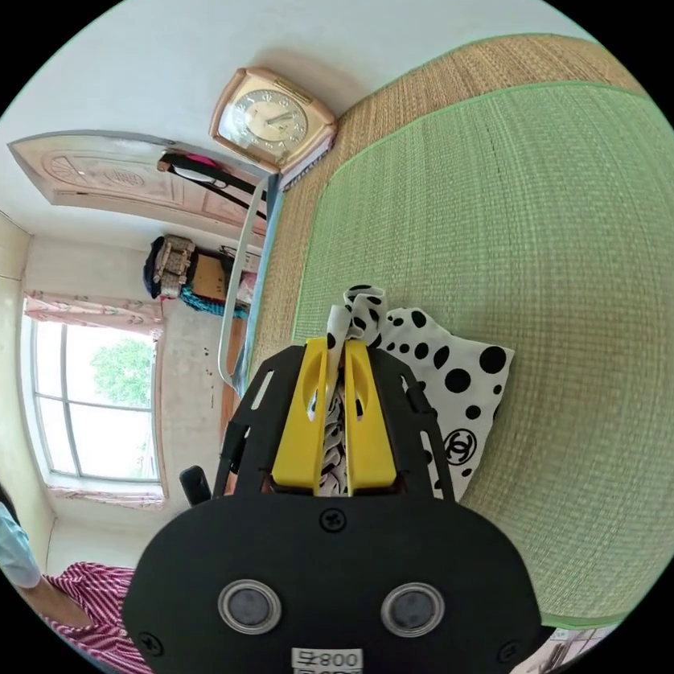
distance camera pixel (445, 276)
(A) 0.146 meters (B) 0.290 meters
(B)
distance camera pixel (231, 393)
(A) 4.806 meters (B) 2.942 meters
(B)
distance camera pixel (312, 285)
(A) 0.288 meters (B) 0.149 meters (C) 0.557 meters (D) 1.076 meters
(C)
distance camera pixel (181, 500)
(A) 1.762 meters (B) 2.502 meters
(B)
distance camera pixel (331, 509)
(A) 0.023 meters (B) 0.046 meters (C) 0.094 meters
(B)
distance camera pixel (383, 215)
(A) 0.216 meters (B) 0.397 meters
(B)
